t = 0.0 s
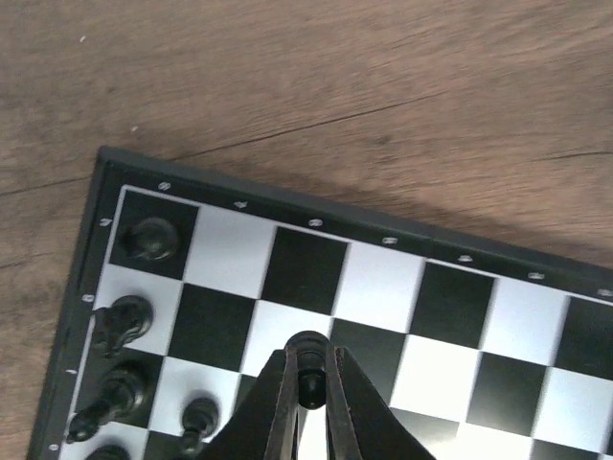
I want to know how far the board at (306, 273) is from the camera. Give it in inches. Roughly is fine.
6 inches
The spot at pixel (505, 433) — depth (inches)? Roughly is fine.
6 inches
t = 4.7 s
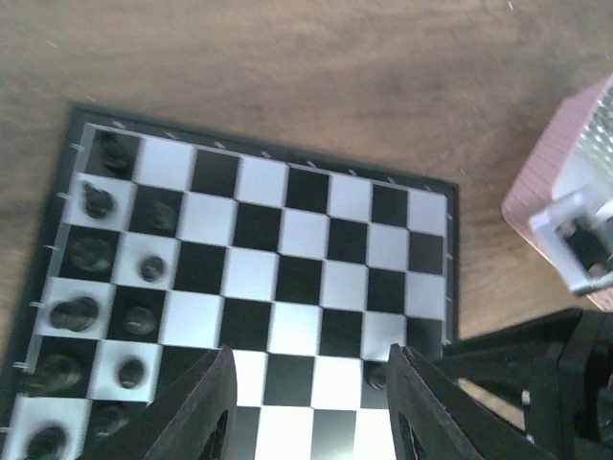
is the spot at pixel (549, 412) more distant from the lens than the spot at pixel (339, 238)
no
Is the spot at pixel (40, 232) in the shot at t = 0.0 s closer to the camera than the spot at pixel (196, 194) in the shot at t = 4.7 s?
yes
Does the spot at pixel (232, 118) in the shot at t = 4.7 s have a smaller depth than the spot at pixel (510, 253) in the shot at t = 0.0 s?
no
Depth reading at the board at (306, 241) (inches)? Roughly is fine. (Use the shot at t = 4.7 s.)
10 inches
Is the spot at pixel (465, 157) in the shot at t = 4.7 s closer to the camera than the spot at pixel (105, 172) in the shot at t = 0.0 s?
no
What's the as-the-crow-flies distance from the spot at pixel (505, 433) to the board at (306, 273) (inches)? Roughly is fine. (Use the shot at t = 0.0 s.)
4 inches
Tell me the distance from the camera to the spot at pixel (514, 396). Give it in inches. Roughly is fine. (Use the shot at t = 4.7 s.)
8 inches
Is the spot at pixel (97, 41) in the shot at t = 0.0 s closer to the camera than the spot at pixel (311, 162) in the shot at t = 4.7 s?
yes
